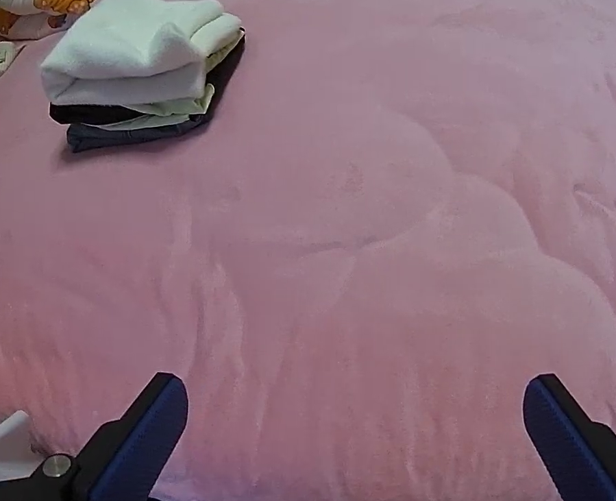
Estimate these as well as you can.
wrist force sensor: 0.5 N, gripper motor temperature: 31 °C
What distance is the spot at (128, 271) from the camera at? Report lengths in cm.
50.5
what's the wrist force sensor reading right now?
the wrist force sensor reads 0.5 N.
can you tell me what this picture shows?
a neat stack of white, pale green and dark cloth items sits on a soft pink bed cover, with two dark gripper fingers at the bottom edge.
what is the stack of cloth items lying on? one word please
bed
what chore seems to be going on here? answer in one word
folding
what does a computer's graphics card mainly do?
it renders the images and video that get shown on the screen.
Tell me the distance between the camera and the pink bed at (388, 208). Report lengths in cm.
50.3
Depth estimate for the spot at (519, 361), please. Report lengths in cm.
38.5
